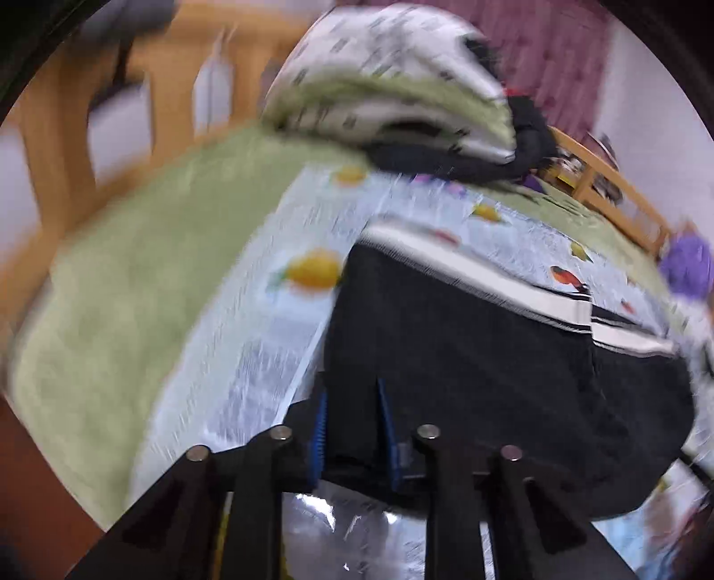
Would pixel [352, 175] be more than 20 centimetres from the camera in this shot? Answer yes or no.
Yes
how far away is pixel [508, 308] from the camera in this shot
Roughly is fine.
~24 centimetres
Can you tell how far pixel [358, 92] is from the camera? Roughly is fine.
~45 centimetres
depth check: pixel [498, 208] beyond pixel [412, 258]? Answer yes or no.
Yes
